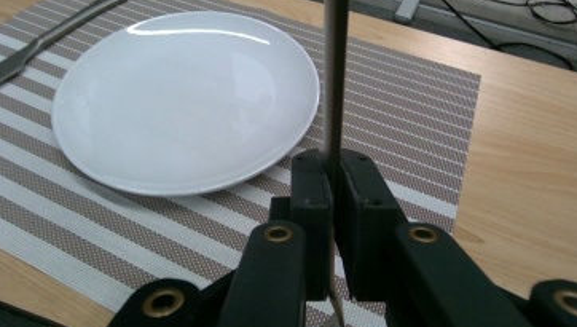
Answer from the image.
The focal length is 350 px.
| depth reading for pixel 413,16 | 1.408 metres |
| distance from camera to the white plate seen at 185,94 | 0.286 metres |
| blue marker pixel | can't see any blue marker |
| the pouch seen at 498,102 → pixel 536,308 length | not in the image |
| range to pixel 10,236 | 0.219 metres |
